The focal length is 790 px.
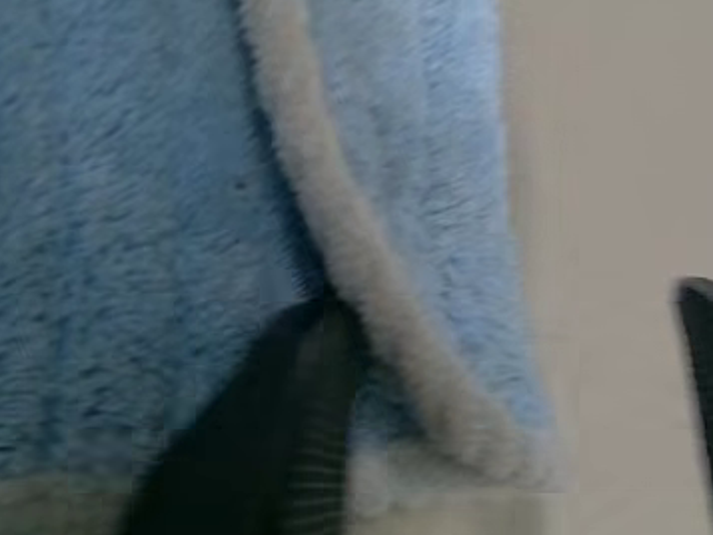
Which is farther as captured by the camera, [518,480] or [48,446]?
[518,480]

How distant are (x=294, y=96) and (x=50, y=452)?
46 millimetres

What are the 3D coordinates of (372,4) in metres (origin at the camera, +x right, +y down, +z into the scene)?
(0.002, -0.036, 0.109)

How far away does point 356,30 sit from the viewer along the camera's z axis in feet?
0.347

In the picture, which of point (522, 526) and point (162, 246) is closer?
point (162, 246)

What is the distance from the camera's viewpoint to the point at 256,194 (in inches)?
3.61

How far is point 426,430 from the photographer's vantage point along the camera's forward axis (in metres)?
0.102

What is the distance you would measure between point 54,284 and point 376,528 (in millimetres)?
48

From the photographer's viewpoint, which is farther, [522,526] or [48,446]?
[522,526]

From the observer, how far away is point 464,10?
122 mm

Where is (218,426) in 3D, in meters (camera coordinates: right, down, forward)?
(-0.012, 0.014, 0.072)

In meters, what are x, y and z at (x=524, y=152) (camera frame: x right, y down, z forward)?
(0.029, -0.020, 0.135)

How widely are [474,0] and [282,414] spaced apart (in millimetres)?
81

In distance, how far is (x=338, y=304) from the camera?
0.313 ft

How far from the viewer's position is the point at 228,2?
94 mm

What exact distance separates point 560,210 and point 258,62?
68 mm

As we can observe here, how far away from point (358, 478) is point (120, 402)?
0.102ft

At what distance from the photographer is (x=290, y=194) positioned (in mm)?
94

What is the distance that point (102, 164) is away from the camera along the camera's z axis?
0.083 meters

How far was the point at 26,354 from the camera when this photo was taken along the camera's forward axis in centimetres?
8.1
